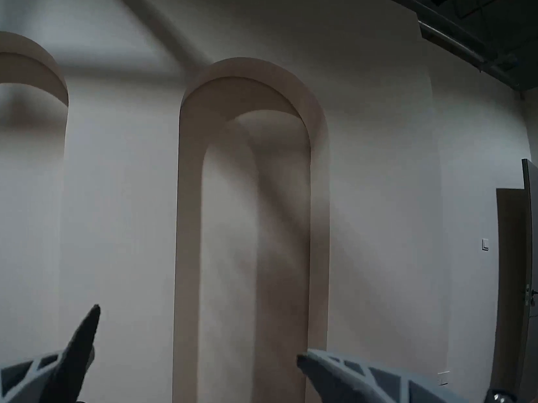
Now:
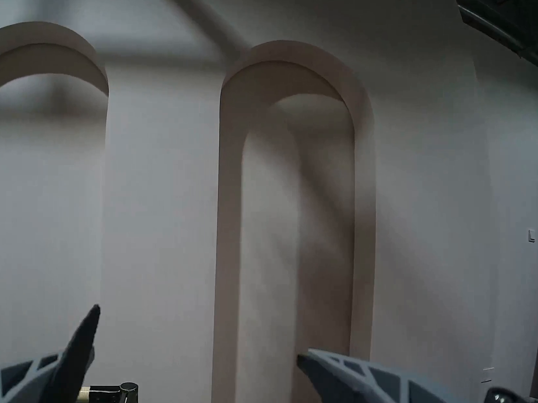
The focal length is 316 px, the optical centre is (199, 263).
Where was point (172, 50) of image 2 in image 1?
[133, 64]
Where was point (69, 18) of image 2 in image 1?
[31, 29]
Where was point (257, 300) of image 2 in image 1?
[217, 310]
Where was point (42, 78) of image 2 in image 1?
[2, 87]
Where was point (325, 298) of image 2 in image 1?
[283, 308]
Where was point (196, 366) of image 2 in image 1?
[156, 378]
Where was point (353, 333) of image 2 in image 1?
[310, 342]
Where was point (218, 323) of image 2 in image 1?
[179, 334]
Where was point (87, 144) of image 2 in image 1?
[46, 155]
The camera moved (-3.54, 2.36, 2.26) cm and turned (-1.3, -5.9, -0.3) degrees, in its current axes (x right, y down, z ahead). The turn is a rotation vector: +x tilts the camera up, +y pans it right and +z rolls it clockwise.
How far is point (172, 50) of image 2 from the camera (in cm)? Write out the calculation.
Same point in image 1: (133, 64)
Lens distortion: too large to triangulate
Depth ≈ 136.1 cm
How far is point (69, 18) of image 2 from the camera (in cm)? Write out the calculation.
Same point in image 1: (31, 29)
Lens distortion: too large to triangulate
Depth ≈ 129.1 cm
